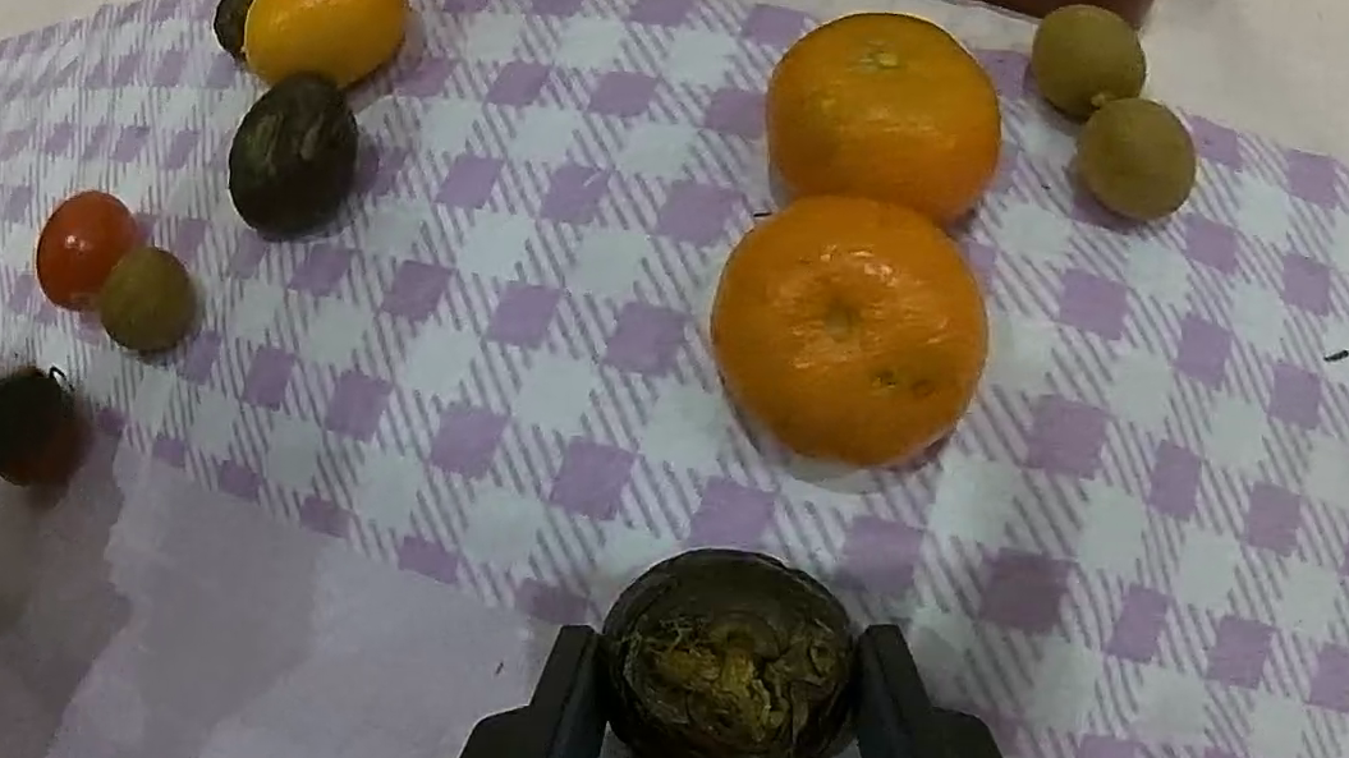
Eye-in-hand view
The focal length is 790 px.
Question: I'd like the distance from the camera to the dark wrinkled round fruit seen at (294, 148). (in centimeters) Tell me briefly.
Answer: The dark wrinkled round fruit seen at (294, 148) is at a depth of 14cm.

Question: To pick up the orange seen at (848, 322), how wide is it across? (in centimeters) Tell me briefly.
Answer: Measured across, the orange seen at (848, 322) comes to 4cm.

